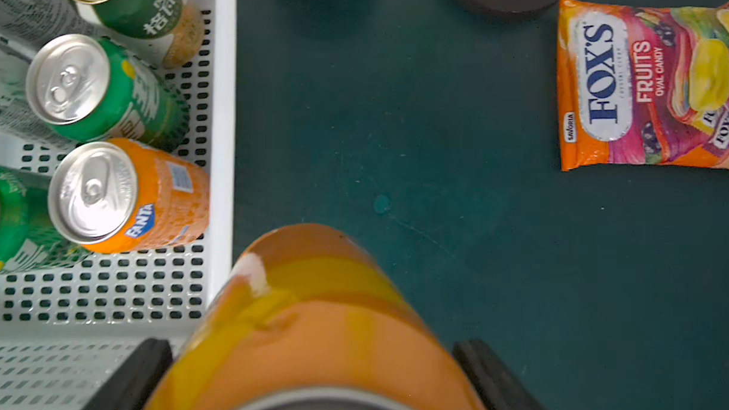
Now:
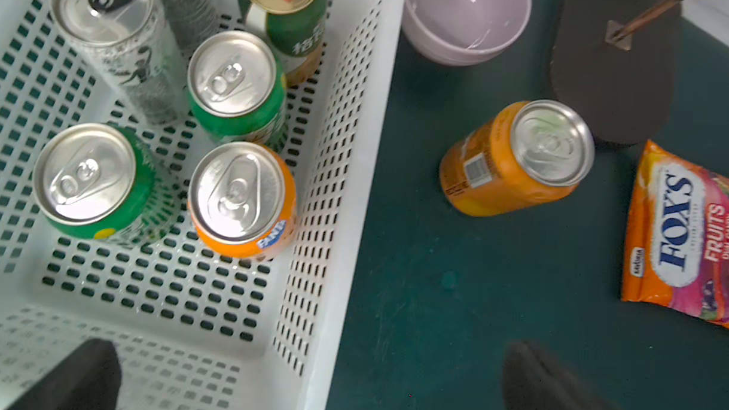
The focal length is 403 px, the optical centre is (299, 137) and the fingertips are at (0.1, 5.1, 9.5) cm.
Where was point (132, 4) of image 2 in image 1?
out of view
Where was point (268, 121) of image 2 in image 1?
[124, 112]
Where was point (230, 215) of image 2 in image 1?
[95, 215]
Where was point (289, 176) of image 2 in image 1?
[144, 161]
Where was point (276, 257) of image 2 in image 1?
[204, 234]
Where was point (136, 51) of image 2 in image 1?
out of view
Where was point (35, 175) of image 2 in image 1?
out of view
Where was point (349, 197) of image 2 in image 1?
[215, 160]
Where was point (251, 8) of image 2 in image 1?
[78, 6]
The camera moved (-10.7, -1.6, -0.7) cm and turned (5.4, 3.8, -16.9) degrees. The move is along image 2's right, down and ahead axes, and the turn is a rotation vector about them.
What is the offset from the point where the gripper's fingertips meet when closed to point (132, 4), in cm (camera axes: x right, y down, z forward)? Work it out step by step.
Match in image 1: out of view, so can't triangulate
Estimated depth ≈ 23.3 cm
Right of the camera ≈ -9.7 cm
Down from the camera ≈ -7.2 cm
From the fingertips = (right, down, depth) - fingertips = (-9.7, -7.2, 23.3) - (0.1, 5.1, 9.5) = (-9.8, -12.3, 13.8) cm
Between the fingers? no
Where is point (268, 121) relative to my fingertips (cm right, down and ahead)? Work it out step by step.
Match in image 1: (124, 112)
Lens distortion: small
Without the rotation = (124, 112) rotated by (-5.4, -3.8, 16.9) degrees = (103, 94)
Shift in x = 103 - 268 = -165 px
Pixels from centre = 103 - 299 = -196 px
Depth = (focal length × move right - pixels from centre × move ahead) / shift = (403 × (-10.7) - (-196) × (-0.7)) / (-165) = (-4312.1 - 137.2) / (-165) = -4449.3 / (-165) = 27.0 cm
Right of the camera = (x - centre x) × depth / focal length = (268 - 299) × 27.0 / 403 = -2.1 cm
Down from the camera = (y - centre y) × depth / focal length = (121 - 137) × 27.0 / 403 = -1.1 cm
From the fingertips = (right, down, depth) - fingertips = (-2.1, -1.1, 27.0) - (0.1, 5.1, 9.5) = (-2.2, -6.2, 17.5) cm
Between the fingers? no
